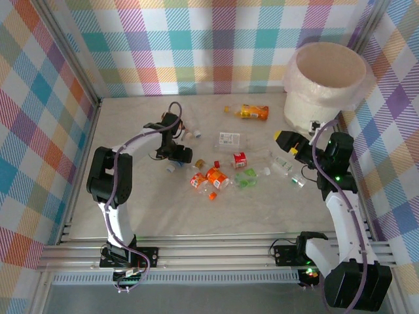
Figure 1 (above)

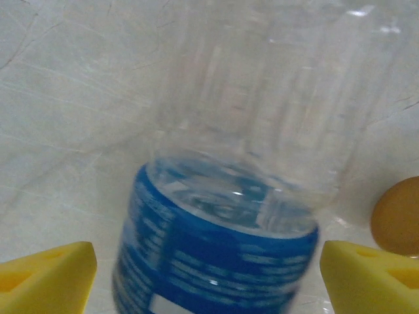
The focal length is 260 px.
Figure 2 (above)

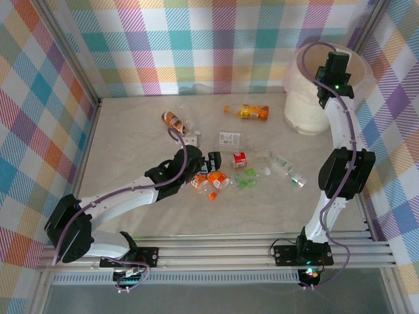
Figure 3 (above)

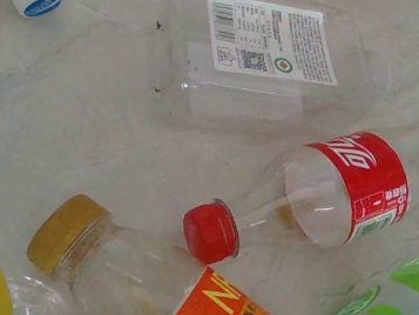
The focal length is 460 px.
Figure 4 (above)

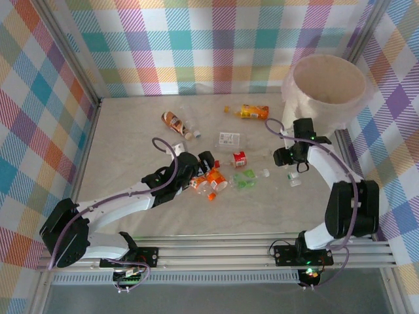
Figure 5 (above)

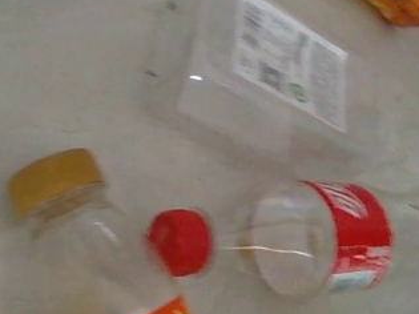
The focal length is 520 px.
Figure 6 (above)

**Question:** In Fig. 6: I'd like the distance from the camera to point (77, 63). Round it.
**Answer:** 11 inches

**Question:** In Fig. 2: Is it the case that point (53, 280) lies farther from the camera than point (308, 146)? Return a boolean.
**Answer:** false

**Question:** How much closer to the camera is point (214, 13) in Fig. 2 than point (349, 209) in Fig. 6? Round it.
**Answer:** 7 inches

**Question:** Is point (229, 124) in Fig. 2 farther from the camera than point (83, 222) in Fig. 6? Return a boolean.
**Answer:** false

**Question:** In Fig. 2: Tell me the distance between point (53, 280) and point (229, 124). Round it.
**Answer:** 3 inches

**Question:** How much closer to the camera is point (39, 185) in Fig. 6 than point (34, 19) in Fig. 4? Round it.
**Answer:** 4 inches

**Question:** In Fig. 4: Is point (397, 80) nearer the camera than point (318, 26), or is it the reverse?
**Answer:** point (318, 26)

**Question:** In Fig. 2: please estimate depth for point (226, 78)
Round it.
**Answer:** 4 inches

